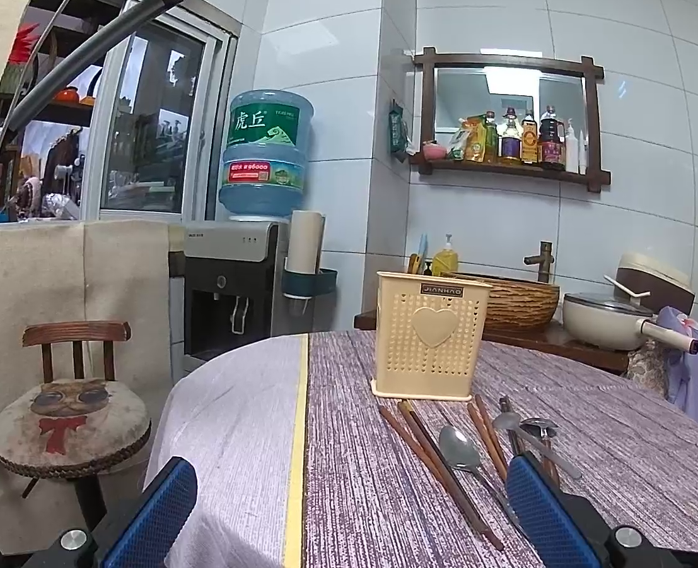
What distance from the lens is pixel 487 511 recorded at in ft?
0.776

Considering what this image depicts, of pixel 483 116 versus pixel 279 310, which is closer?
pixel 279 310

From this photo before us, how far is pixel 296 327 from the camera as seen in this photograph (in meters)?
1.124

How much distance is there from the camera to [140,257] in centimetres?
96.9

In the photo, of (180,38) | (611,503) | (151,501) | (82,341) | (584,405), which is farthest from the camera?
(180,38)

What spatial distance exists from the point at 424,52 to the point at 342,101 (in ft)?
1.847

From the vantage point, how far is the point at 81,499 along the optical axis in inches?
20.20

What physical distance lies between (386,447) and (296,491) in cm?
11.1

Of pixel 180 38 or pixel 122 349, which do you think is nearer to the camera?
pixel 122 349

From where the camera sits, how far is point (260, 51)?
129.4 cm

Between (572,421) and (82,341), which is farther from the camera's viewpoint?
(82,341)

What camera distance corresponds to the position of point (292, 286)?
101.2 cm

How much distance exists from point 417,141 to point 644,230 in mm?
940

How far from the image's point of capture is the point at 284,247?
1.017m

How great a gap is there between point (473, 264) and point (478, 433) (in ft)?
3.622

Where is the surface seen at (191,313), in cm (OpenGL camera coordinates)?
(-46.8, -7.8, -108.7)

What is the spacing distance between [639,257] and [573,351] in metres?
0.471

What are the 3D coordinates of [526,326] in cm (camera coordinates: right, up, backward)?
(49.3, -10.5, -99.3)

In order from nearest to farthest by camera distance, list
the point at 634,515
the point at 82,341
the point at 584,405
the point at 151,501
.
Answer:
1. the point at 151,501
2. the point at 634,515
3. the point at 584,405
4. the point at 82,341

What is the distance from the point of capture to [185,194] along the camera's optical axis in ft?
3.728

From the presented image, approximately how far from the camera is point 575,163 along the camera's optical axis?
115.0cm

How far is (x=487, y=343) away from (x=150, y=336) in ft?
2.967

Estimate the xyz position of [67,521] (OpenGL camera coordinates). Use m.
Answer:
(-0.701, -0.541, -0.621)
